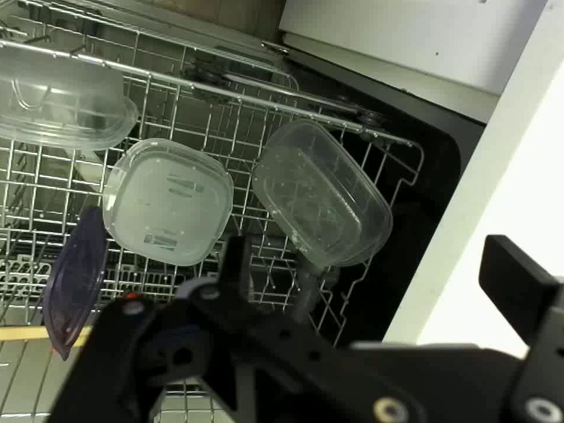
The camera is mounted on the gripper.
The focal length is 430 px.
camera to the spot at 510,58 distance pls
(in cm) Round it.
Maybe 36 cm.
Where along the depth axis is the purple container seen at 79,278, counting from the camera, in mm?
Close to 521 mm.
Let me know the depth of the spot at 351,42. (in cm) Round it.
Around 66 cm.
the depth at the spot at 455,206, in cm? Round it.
Somewhere near 35 cm.
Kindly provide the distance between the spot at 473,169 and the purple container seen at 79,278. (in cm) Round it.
Around 45 cm, point to point.
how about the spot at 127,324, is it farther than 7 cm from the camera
Yes
